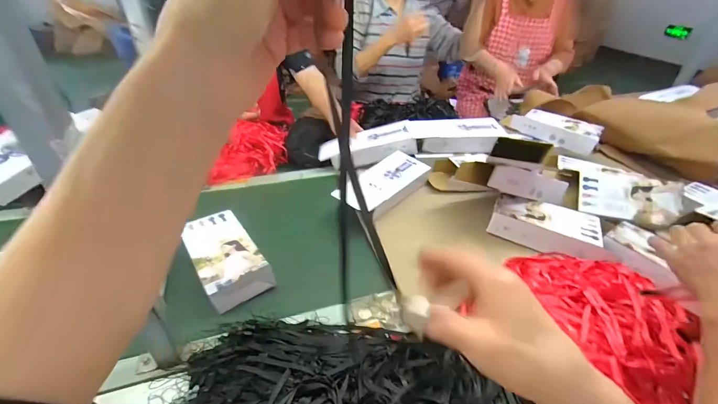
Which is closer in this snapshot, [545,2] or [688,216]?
[688,216]

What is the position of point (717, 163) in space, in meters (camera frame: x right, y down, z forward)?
(0.899, -0.097, 0.802)

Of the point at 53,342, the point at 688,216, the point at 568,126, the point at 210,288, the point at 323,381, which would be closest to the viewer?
the point at 53,342

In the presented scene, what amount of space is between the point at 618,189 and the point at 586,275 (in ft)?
1.082

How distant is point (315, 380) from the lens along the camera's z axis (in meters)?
0.390

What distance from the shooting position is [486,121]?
0.894 m

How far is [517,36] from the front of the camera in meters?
1.396

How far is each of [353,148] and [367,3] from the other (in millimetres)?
656

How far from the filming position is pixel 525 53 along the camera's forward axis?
139.0 centimetres

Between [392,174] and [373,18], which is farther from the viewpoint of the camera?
[373,18]

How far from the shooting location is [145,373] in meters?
0.430

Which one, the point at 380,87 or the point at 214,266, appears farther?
the point at 380,87

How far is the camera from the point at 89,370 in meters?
0.181

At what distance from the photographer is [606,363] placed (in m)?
0.387

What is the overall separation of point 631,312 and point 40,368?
0.601 metres

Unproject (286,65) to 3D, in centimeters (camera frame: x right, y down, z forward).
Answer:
(-24.6, -46.4, 109.1)

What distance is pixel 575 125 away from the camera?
0.926 meters

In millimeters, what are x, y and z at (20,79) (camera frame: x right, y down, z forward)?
(-236, -85, 223)

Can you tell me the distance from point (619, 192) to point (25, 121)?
3.087 feet

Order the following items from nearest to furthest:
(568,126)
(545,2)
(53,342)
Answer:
(53,342), (568,126), (545,2)

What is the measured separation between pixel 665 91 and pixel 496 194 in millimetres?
907

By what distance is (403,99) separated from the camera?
1293 mm

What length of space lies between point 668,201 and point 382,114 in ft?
2.457
